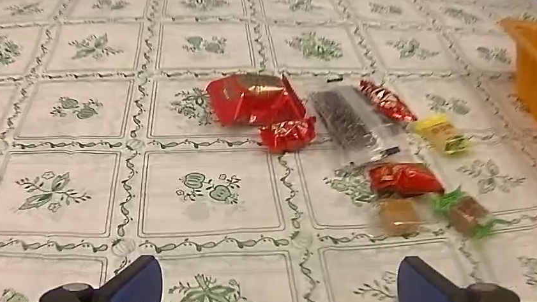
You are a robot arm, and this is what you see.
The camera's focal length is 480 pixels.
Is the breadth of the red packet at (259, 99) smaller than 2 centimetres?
no
